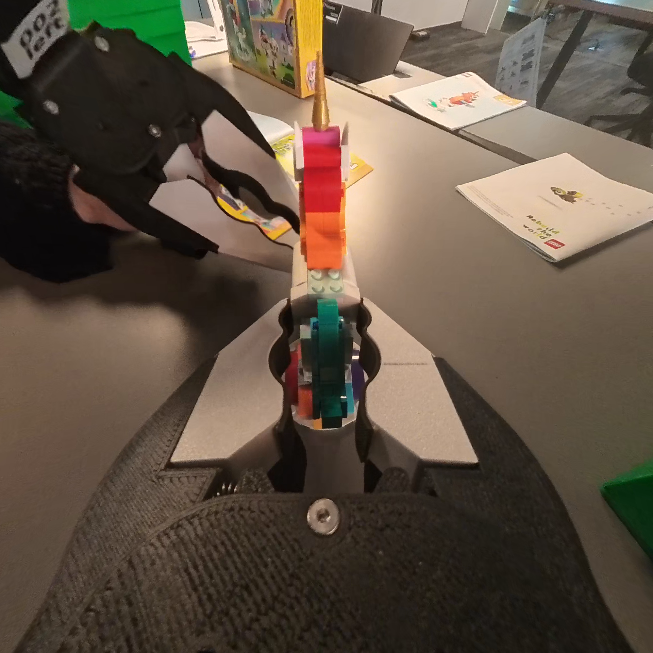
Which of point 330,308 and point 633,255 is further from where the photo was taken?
point 633,255

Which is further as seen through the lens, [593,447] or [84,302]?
[84,302]

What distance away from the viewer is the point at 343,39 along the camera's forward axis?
0.53m

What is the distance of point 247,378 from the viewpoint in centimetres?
8.6

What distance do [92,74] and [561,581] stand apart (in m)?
0.24

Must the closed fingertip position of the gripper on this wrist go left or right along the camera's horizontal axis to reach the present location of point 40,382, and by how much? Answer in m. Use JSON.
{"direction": "left", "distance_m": 0.176}

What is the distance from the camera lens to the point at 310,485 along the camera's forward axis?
144mm

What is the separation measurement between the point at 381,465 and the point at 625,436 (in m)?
0.18

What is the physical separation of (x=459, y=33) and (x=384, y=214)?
5334mm

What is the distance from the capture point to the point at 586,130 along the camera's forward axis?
1.251 ft

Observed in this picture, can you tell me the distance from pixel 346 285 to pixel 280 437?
75 mm

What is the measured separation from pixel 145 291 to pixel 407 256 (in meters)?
0.21

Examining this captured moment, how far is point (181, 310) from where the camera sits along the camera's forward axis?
0.20m

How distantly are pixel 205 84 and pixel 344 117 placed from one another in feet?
0.97

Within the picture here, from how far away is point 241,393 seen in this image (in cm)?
8.1

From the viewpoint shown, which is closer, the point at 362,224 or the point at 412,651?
the point at 412,651

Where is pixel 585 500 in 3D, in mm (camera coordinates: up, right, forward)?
(-90, 134, 142)

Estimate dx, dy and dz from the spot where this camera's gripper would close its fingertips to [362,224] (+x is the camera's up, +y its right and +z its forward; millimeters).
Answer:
(83, 34, 106)

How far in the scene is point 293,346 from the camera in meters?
0.18

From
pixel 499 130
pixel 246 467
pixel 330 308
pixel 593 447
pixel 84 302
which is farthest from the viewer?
pixel 499 130

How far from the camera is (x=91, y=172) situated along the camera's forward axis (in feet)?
0.45

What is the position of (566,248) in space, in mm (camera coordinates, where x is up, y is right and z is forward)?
(68, 209, 238)

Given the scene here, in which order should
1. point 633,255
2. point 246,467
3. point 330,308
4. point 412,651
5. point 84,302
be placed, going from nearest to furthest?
point 412,651 → point 246,467 → point 330,308 → point 84,302 → point 633,255

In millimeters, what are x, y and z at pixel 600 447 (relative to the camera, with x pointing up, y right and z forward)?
(-69, 157, 156)

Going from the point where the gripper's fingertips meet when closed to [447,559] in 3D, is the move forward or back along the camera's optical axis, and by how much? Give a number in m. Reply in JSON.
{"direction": "back", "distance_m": 0.108}

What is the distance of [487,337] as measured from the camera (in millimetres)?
195

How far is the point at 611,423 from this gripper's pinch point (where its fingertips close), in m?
0.18
